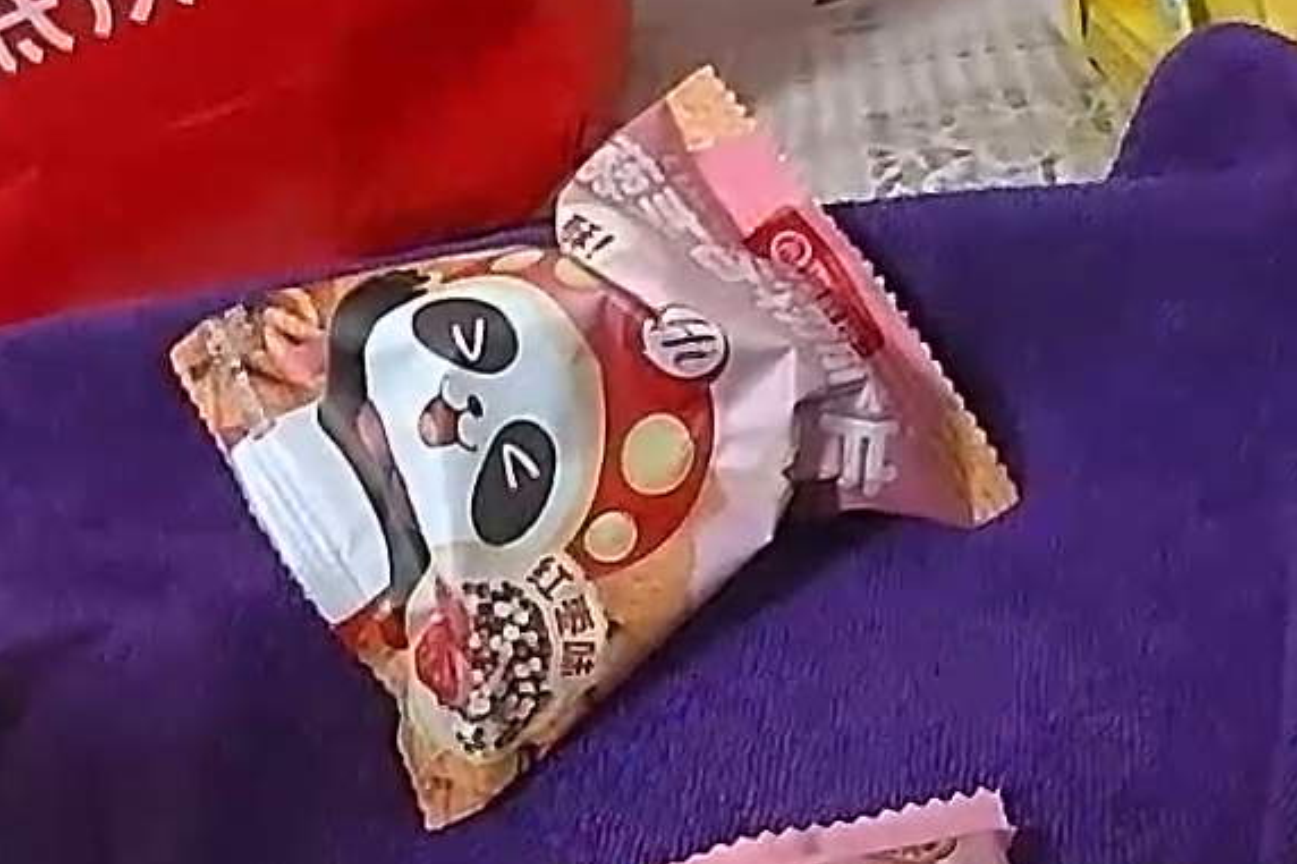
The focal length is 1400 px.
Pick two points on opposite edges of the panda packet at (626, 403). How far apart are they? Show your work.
True span ≈ 9.2 cm
Endpoints: (301, 587), (869, 268)
Span in pixels = √((869 − 301)² + (587 − 268)²) = 651 px
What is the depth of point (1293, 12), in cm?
24.0
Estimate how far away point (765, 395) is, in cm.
17.9
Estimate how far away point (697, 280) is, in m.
0.180
